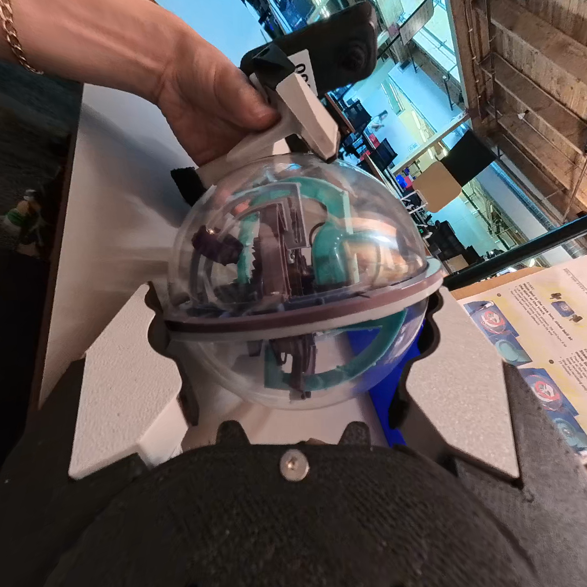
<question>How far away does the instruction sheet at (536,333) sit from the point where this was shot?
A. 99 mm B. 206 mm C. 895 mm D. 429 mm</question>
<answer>D.</answer>
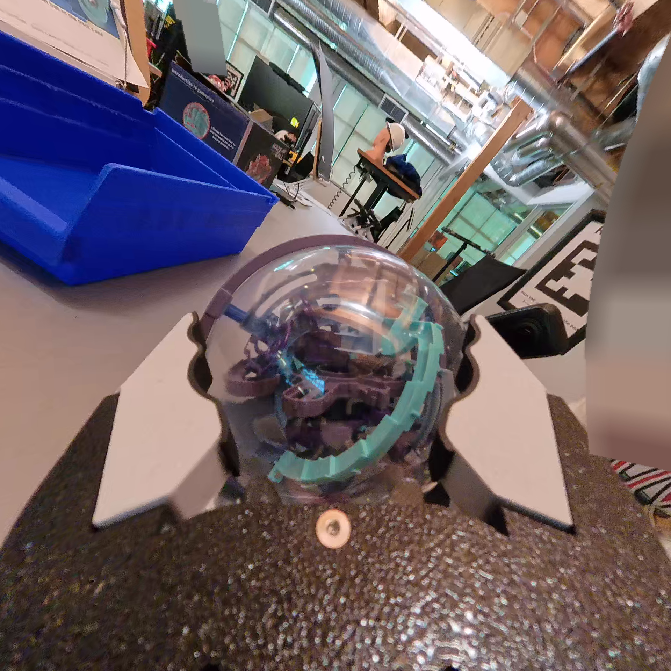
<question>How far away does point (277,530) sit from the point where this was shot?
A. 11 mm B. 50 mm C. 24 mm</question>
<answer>B.</answer>
